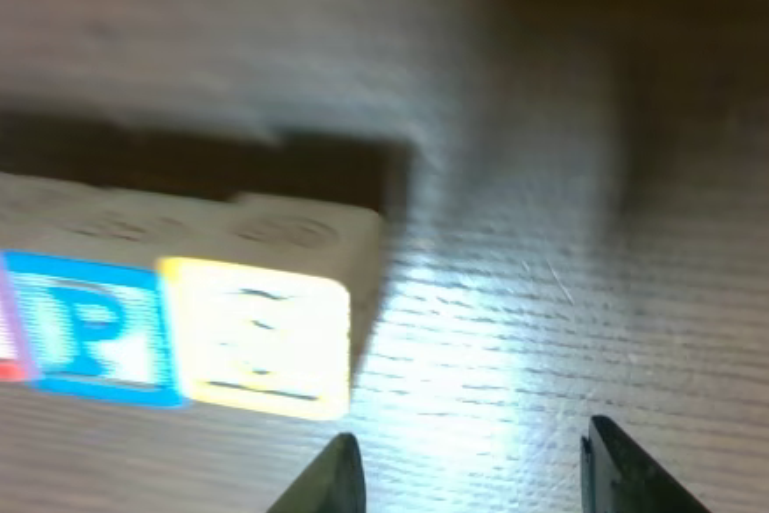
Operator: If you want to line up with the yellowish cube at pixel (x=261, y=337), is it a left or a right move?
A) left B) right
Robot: A
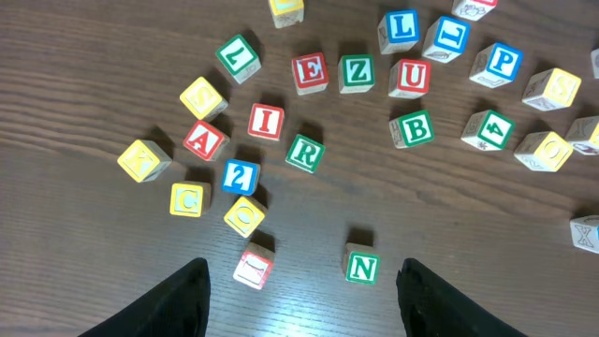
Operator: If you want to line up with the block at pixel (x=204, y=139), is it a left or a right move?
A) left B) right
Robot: A
